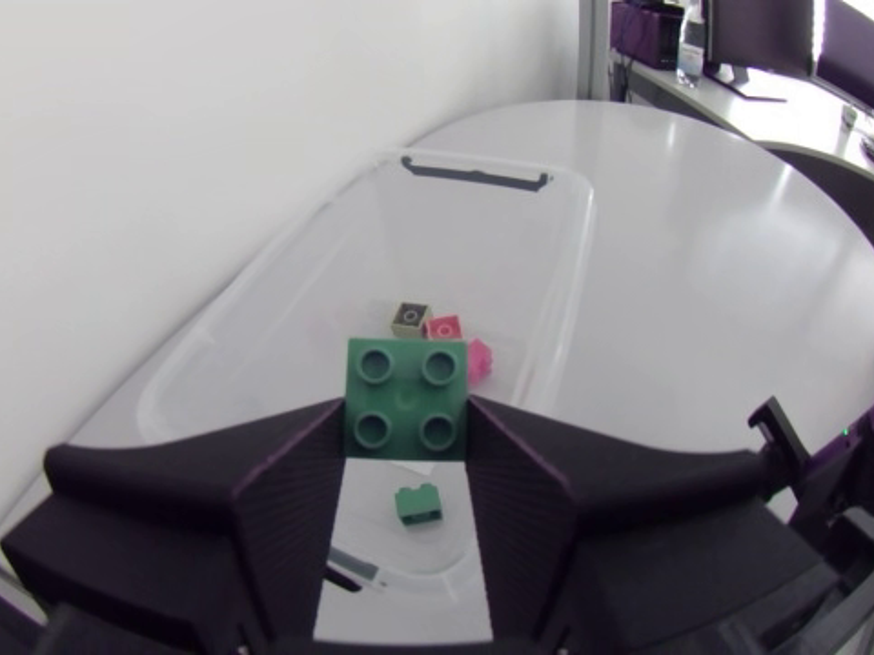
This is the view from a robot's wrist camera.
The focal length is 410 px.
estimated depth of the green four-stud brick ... 9.8 centimeters
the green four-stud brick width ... 2.9 centimeters
